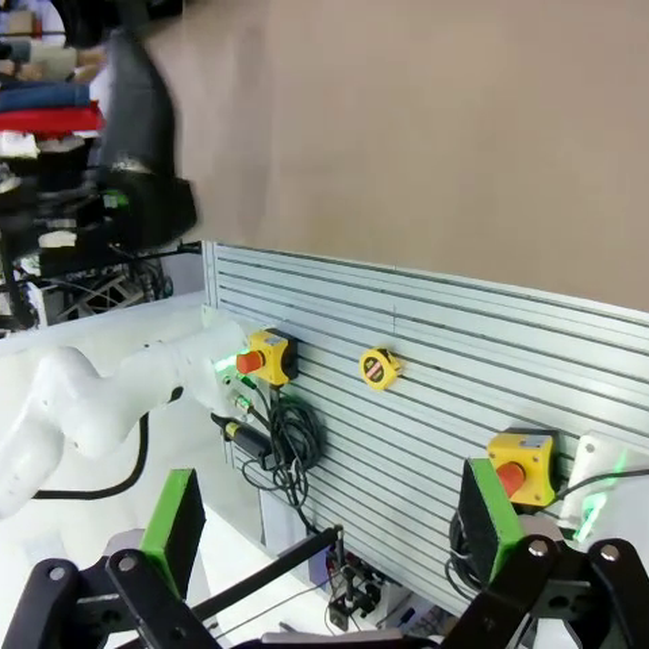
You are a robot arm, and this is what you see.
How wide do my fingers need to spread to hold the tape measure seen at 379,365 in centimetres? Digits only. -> 6.1
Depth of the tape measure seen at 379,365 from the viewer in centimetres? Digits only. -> 70.7
